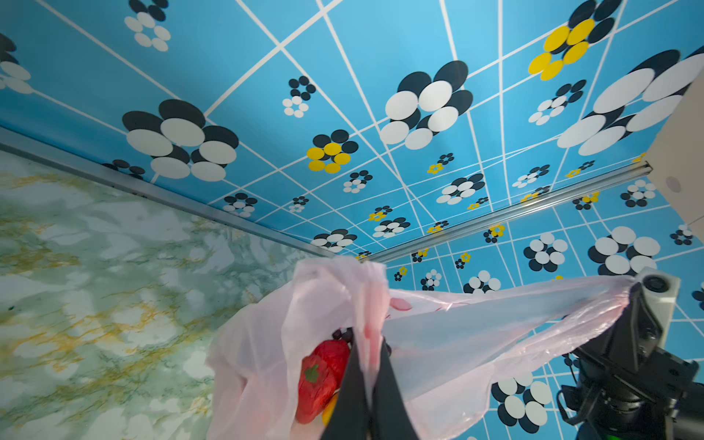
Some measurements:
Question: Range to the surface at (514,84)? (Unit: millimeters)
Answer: Maybe 414mm.

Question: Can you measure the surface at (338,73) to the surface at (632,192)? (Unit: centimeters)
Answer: They're about 87.8cm apart.

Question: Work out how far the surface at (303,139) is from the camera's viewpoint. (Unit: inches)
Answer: That's 17.2in.

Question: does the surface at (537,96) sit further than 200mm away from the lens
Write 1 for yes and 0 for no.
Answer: 1

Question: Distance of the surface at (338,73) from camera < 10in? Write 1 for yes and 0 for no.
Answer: 0

